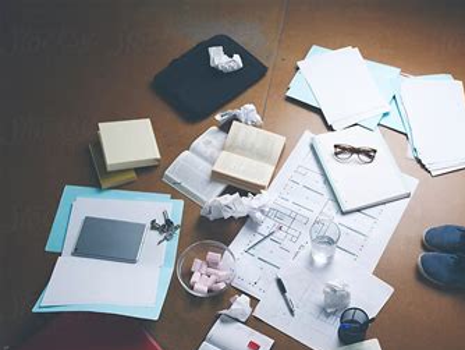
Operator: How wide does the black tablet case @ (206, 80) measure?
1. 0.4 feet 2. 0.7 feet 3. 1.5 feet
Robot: 2.
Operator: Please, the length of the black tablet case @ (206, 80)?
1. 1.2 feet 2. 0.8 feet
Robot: 1.
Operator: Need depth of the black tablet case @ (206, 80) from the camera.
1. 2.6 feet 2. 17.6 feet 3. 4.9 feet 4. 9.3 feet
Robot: 4.
